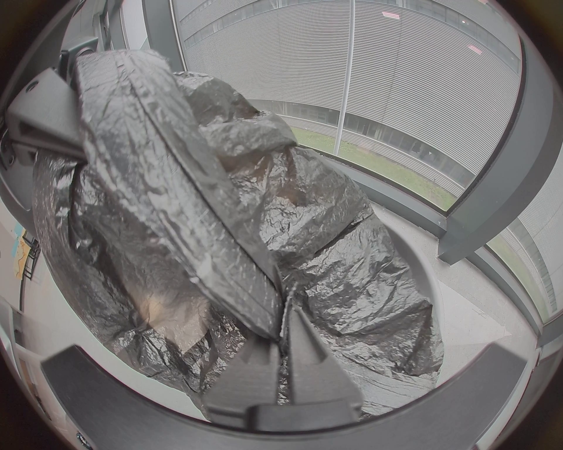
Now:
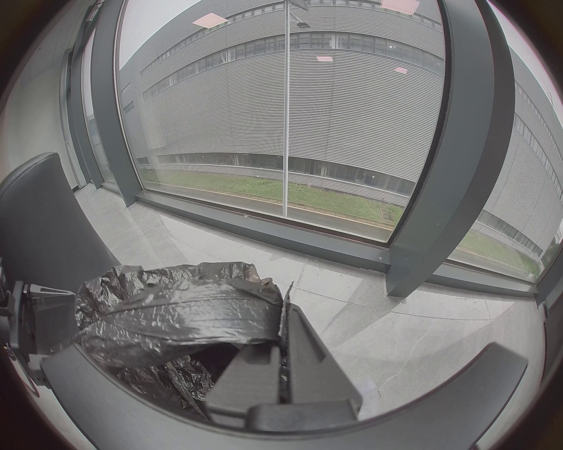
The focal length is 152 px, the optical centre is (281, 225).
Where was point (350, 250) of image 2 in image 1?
[415, 208]
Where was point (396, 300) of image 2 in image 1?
[443, 265]
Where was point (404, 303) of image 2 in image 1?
[448, 270]
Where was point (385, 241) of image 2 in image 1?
[445, 210]
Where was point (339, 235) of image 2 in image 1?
[407, 192]
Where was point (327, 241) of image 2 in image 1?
[396, 194]
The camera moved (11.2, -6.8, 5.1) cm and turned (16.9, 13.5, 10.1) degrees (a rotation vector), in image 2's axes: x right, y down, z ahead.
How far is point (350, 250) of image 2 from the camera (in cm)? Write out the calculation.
Match in image 1: (415, 208)
Lens distortion: too large to triangulate
Depth by eye ≈ 43.3 cm
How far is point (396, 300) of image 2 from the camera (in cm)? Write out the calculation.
Match in image 1: (443, 265)
Lens distortion: too large to triangulate
Depth by eye ≈ 34.1 cm
